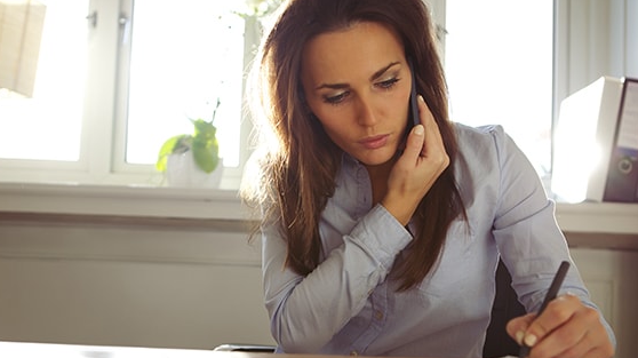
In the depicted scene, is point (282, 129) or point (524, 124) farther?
point (524, 124)

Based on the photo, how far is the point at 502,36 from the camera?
250cm

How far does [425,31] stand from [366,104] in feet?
0.59

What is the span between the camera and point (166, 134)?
2.46 m

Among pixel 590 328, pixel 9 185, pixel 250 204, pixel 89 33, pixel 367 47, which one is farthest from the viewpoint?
pixel 89 33

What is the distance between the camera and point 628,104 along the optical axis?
194 cm

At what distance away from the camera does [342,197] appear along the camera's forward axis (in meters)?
1.42

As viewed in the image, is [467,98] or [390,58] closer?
[390,58]

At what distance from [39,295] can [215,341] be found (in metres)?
0.51

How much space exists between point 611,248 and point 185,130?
127 cm

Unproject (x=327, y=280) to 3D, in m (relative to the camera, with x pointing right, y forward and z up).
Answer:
(0.01, 1.23, -0.15)

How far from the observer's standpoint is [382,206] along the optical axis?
126 cm

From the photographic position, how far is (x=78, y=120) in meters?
2.46

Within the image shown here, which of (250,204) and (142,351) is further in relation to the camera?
(250,204)

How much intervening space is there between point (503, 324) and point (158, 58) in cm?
148

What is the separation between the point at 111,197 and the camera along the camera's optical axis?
2.02 m

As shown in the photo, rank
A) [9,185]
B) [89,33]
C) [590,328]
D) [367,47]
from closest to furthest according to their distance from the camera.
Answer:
1. [590,328]
2. [367,47]
3. [9,185]
4. [89,33]

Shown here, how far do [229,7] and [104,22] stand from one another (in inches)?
16.0

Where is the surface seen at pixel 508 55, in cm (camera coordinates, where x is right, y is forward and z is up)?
(58, 250, 38)

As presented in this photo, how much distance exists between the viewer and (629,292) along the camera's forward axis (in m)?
2.21

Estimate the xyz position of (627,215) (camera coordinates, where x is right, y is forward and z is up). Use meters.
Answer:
(0.75, 1.99, -0.09)

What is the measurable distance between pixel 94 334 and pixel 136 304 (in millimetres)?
150

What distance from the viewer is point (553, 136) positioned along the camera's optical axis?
2497 mm
